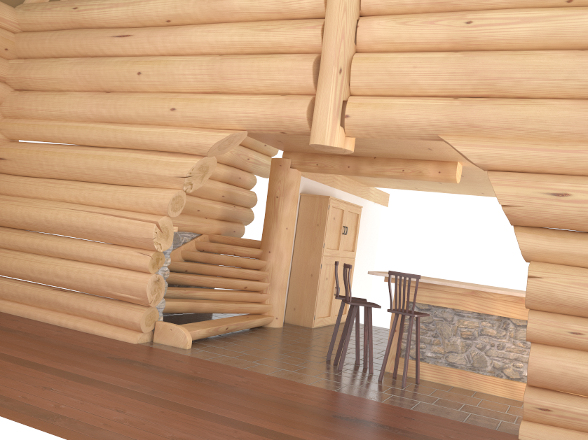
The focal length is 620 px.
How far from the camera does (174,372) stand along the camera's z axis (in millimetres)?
6423

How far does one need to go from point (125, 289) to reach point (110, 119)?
2.27 meters

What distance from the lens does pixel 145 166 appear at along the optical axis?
7.90 meters

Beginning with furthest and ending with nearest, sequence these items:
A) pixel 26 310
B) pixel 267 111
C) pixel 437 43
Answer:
pixel 26 310, pixel 267 111, pixel 437 43

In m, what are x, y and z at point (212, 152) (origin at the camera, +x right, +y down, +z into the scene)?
(-1.00, -0.82, 7.59)

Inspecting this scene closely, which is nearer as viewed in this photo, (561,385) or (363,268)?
(561,385)

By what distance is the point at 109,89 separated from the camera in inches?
329

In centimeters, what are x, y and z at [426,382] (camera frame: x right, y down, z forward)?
(163, 201, 767)

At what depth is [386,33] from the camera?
669cm

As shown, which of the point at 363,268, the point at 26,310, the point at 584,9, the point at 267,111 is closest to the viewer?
the point at 584,9

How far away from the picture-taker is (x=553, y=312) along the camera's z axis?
229 inches

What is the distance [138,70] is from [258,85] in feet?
5.77

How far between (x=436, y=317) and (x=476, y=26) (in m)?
3.52

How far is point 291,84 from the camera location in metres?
7.11

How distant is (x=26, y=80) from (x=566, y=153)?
7185 millimetres

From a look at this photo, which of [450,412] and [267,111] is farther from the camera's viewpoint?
[267,111]

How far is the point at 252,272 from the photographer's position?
1052cm

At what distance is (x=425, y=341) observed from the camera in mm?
7876

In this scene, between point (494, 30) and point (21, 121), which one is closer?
point (494, 30)

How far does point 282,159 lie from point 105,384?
19.3ft

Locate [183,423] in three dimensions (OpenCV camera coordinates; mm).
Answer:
(-864, 1591, 4795)

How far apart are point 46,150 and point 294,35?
12.9ft

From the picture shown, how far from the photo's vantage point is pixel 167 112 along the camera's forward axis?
305 inches
